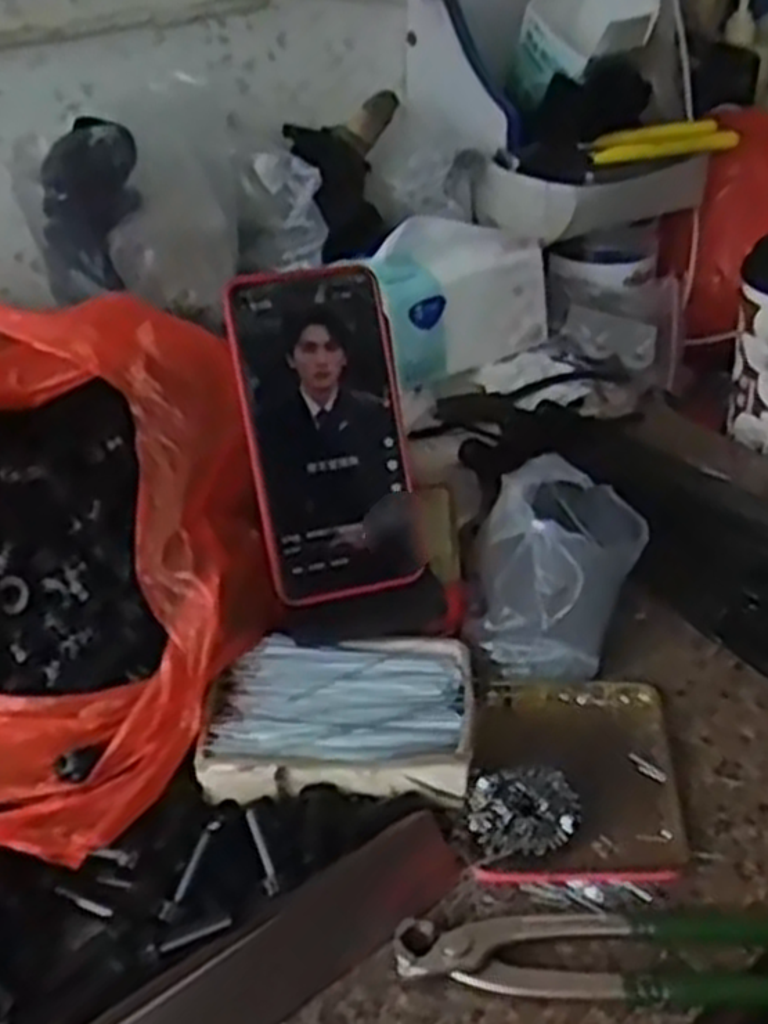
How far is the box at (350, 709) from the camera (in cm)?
52.3
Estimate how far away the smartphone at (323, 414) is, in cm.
53.9
